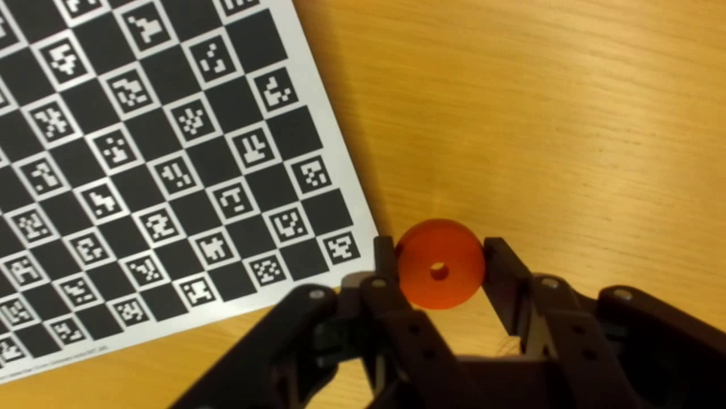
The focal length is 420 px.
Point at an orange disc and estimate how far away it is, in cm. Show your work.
Position in the image: (439, 253)
Edge pixels: (436, 219), (445, 308)
Apparent span = sqrt((445 - 436)**2 + (308 - 219)**2) = 89 px
Real span ~ 3.7 cm
Depth = focal length * real span / apparent span = 420 * 3.7 / 89 = 17.5 cm
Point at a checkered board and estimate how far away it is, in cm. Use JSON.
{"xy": [182, 200], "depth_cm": 19.8}
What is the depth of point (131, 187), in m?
0.197
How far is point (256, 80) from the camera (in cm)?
17.7
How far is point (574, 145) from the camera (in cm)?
19.3
